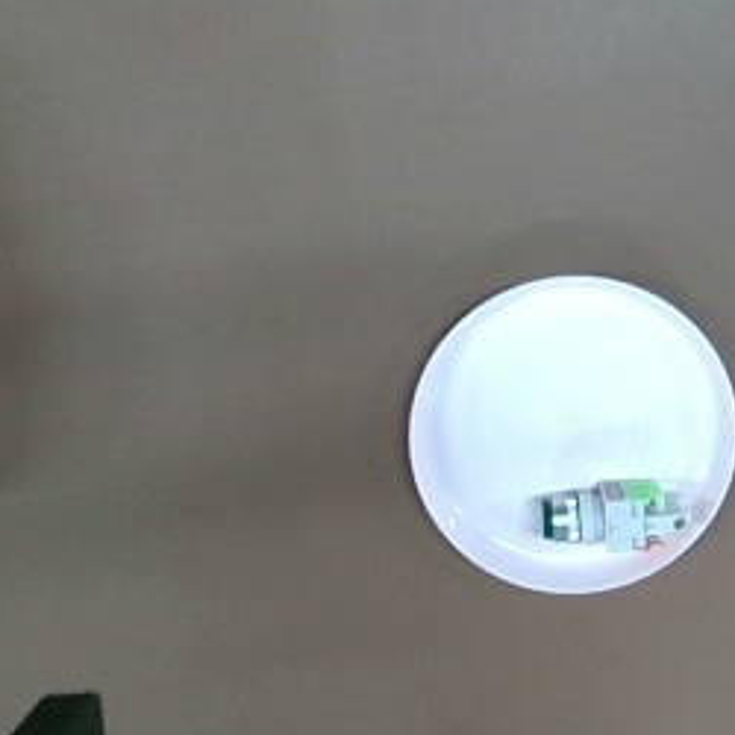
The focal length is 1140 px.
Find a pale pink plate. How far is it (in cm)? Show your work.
Pixel: (510, 383)
Edge pixels: (573, 277), (573, 595)
Apparent size = 595 − 277 = 318 px
True size ≈ 18.3 cm
Depth = focal length × true size ÷ apparent size = 1140 × 18.3 ÷ 318 = 65.6 cm
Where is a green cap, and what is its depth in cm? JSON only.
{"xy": [618, 515], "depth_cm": 64.5}
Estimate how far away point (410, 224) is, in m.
0.63
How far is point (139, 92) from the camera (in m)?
0.62
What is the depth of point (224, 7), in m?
0.61
